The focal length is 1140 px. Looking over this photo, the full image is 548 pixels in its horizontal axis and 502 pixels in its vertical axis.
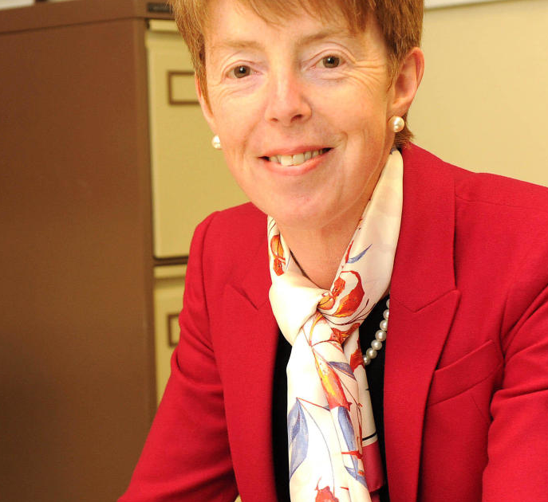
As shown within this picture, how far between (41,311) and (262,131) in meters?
1.04

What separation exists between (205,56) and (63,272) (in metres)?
0.92

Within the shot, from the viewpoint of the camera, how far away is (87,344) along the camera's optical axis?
6.41 ft

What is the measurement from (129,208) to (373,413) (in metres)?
0.87

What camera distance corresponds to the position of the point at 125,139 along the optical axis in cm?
188

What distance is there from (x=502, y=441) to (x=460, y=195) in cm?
28

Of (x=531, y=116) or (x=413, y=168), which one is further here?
(x=531, y=116)

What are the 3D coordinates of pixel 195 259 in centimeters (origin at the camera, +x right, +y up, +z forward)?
(-9, -1, 129)

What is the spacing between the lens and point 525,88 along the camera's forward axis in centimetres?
203

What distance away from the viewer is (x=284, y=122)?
41.8 inches

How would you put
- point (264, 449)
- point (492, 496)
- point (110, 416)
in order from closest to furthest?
1. point (492, 496)
2. point (264, 449)
3. point (110, 416)

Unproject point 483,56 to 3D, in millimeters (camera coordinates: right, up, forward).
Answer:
(381, 352, 2086)

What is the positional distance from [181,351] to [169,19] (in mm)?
824

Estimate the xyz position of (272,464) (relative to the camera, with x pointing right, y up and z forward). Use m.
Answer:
(0.00, -0.21, 1.12)

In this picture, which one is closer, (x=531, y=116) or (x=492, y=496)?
(x=492, y=496)

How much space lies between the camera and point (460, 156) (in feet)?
7.07

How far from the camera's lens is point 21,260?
6.71 ft

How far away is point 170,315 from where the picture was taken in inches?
74.8

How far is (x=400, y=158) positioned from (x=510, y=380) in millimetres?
291

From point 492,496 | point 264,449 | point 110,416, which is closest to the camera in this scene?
point 492,496

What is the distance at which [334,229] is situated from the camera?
115 centimetres

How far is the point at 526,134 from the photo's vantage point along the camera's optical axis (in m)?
2.04

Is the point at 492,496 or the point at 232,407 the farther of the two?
the point at 232,407
